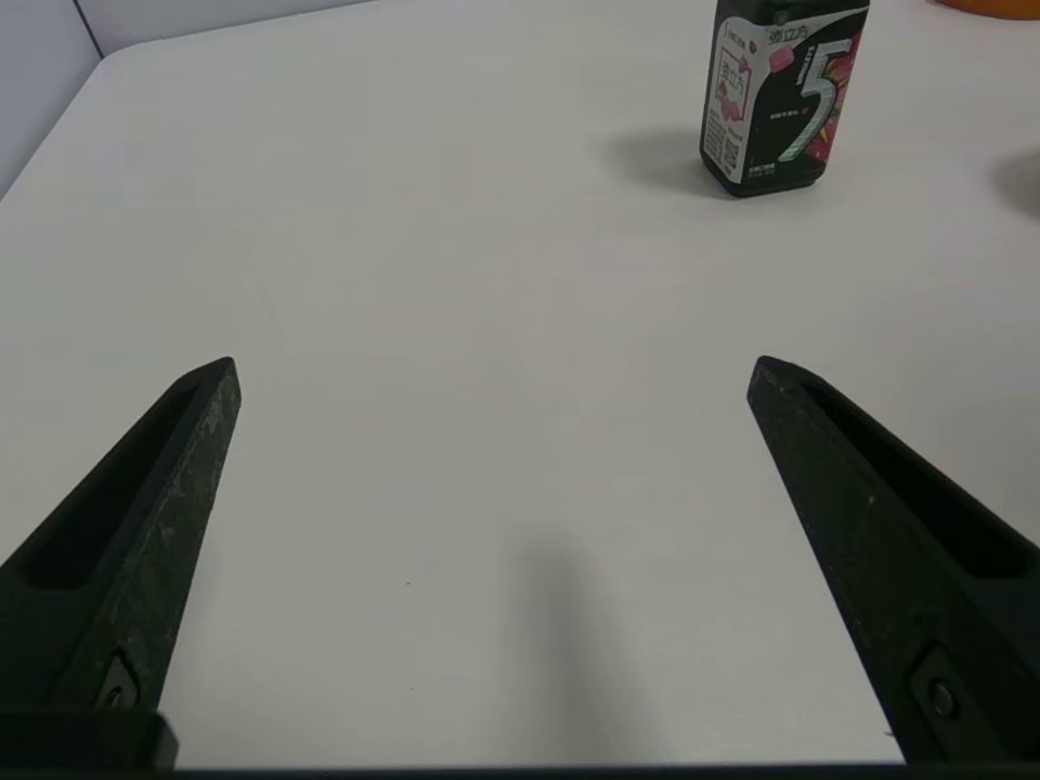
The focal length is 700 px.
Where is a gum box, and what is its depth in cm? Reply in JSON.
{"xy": [776, 96], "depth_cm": 25.9}
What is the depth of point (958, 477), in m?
0.189
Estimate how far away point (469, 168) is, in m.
0.345
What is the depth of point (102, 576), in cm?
7.5
